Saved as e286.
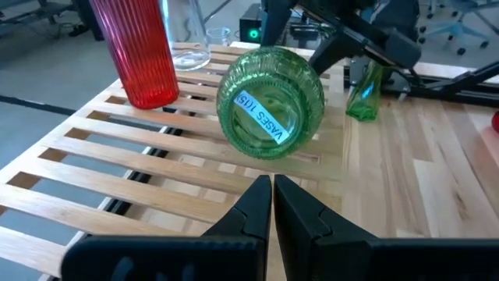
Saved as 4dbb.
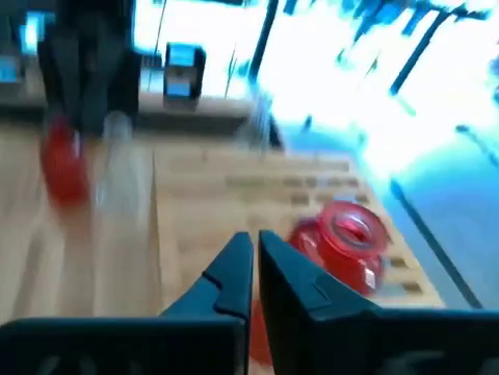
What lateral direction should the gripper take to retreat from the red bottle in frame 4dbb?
right
